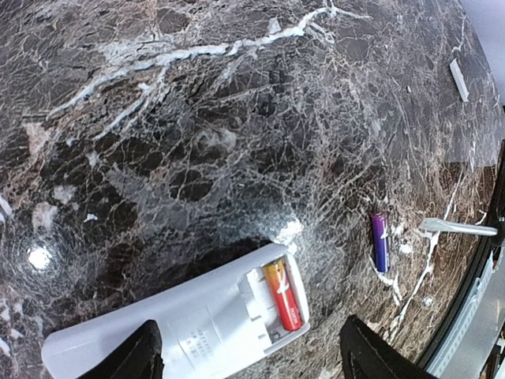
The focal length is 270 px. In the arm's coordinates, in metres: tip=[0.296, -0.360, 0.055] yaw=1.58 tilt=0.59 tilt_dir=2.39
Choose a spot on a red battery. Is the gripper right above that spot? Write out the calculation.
Red battery: pixel (274, 272)
Spot straight below the gripper: (231, 312)
Gap right in the picture ≈ 0.024 m
Gap up in the picture ≈ 0.016 m
Picture right, in the arm's axes = (cos(yaw), sin(yaw)) = (cos(1.58), sin(1.58)) = (-0.009, 1.000)
Picture up, in the arm's axes = (-sin(yaw), cos(yaw)) = (-1.000, -0.009)
Move = gap right × picture right + gap up × picture up = 0.024 × (-0.009, 1.000) + 0.016 × (-1.000, -0.009) = (-0.016, 0.024) m
Target = tip + move = (0.296, -0.360) + (-0.016, 0.024) = (0.280, -0.336) m
Length of the move = √((-0.016)² + 0.024²) = 0.029 m
Lined up (within 0.02 m)? 0.029 ≥ 0.02, so no
